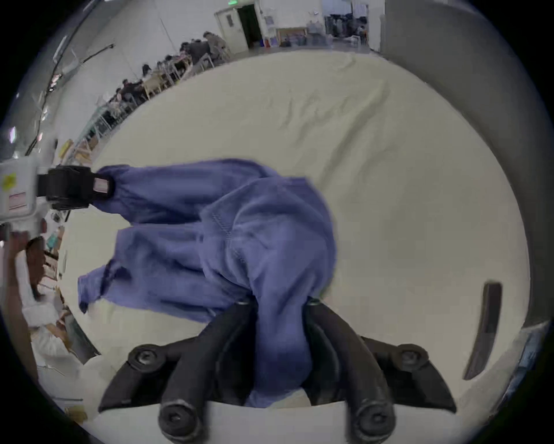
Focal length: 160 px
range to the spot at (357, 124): 23.0cm
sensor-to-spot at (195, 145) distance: 28.1cm
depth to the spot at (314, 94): 29.3cm
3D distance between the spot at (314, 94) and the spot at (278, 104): 9.1cm
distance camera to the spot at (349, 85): 30.5cm
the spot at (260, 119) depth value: 27.4cm
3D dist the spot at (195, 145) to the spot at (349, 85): 41.2cm
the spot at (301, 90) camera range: 31.3cm
